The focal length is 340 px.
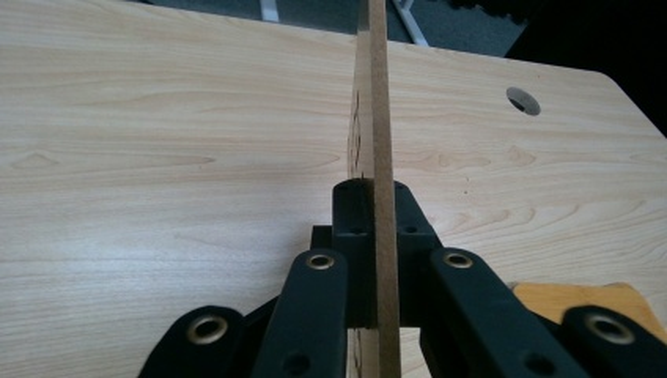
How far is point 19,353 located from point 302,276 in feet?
0.58

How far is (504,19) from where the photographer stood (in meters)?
2.20

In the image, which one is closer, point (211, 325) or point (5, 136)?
point (211, 325)

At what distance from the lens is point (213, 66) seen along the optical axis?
0.969ft

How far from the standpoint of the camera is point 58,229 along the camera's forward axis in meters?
0.19

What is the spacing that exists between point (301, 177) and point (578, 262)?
0.842 ft

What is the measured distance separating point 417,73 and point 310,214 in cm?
23.6

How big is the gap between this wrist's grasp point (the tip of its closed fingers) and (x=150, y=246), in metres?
0.15

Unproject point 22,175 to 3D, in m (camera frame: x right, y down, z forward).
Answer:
(-0.184, -0.008, 0.201)

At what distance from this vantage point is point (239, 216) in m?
0.23

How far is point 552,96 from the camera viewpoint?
457mm

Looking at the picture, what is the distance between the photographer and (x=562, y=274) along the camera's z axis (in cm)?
28.8

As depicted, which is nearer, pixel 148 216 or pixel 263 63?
pixel 148 216

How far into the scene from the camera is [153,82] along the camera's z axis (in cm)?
26.7

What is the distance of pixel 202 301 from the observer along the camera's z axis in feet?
0.64

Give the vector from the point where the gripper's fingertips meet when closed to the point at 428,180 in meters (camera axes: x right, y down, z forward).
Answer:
(0.074, -0.016, 0.187)

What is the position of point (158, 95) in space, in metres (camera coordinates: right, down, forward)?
(-0.135, -0.073, 0.262)

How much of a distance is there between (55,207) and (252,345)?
0.658 ft

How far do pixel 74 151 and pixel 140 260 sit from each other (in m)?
0.09

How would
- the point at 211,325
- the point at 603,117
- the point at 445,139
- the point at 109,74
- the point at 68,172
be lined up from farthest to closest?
1. the point at 603,117
2. the point at 445,139
3. the point at 109,74
4. the point at 68,172
5. the point at 211,325

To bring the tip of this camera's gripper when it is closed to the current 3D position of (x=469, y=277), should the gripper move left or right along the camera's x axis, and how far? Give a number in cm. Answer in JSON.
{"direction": "right", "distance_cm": 1.7}

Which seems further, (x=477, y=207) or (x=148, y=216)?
(x=477, y=207)

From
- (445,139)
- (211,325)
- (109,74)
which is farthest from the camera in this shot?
(445,139)

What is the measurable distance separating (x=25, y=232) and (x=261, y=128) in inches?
6.30

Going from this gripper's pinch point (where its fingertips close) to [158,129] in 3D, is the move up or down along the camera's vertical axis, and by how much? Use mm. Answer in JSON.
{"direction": "up", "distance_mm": 50}

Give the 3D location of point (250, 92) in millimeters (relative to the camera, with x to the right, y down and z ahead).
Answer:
(-71, -84, 293)

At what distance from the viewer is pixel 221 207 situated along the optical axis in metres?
0.23
